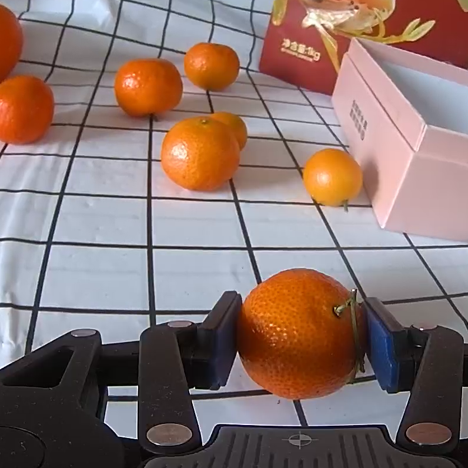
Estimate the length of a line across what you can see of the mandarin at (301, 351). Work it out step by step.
Real size ≈ 4.1 cm
Opposite edges: (299, 400), (305, 268)
Size in the image = √((305 - 299)² + (400 - 268)²) = 132 px
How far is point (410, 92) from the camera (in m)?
0.399
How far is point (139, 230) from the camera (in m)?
0.198
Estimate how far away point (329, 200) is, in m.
0.246
